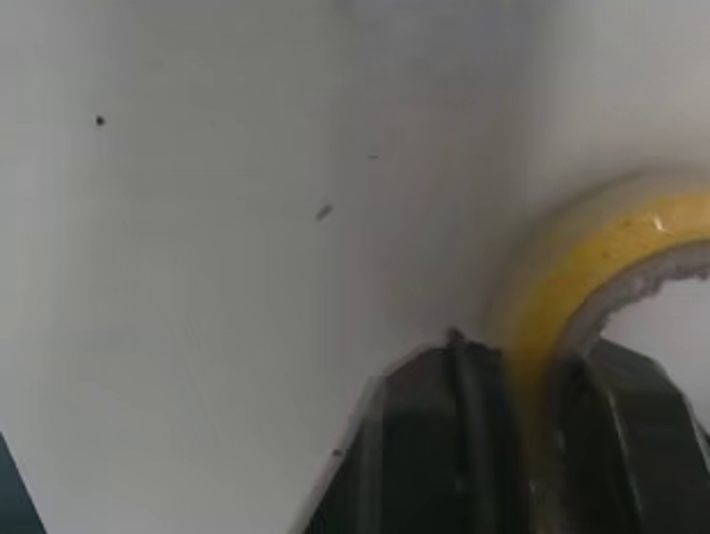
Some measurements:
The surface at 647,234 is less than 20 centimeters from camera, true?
yes
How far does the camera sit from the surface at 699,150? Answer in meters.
0.089
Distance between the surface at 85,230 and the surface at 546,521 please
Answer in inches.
2.4
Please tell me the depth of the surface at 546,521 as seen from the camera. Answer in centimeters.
9.7
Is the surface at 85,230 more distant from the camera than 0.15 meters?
no
